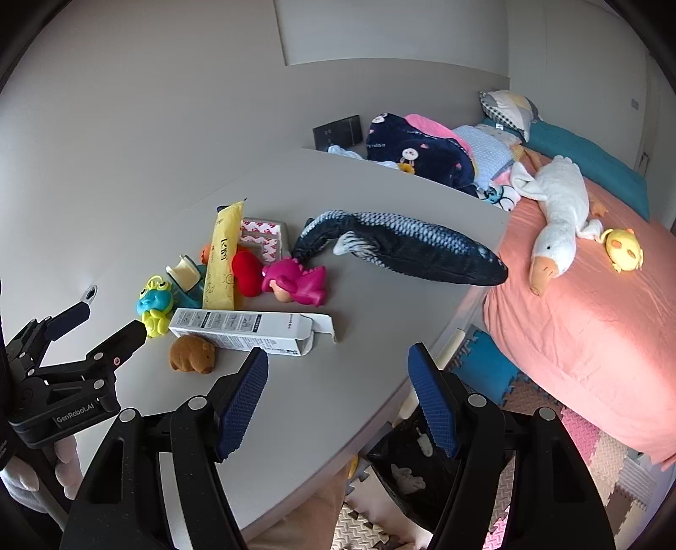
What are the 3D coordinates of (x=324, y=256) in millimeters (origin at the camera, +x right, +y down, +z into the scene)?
(-16, -32, 298)

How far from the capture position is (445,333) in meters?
0.230

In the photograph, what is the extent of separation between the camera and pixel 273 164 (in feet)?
1.719

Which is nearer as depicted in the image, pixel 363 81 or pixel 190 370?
pixel 190 370

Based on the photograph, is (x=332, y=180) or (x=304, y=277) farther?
(x=332, y=180)

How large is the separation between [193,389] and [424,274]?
242mm

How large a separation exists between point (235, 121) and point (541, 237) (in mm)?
847

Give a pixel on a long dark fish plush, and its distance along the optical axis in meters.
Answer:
(405, 250), 0.215 meters

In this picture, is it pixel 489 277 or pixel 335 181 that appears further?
pixel 335 181

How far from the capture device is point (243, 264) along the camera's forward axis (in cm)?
25.0

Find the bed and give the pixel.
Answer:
[592, 338]

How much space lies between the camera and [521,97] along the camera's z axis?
3.701ft

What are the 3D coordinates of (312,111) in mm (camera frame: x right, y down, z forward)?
(-62, -427, 538)

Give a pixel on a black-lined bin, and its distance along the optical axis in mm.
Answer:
(405, 478), 635 mm

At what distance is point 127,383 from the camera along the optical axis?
207 millimetres

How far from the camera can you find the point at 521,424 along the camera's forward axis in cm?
6.4

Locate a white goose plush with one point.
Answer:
(557, 211)

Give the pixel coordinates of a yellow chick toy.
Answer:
(625, 250)

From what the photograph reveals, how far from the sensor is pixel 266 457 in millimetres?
162

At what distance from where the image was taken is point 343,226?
0.768 feet

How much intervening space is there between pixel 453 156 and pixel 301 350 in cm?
56.0

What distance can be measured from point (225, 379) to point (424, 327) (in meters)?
0.181
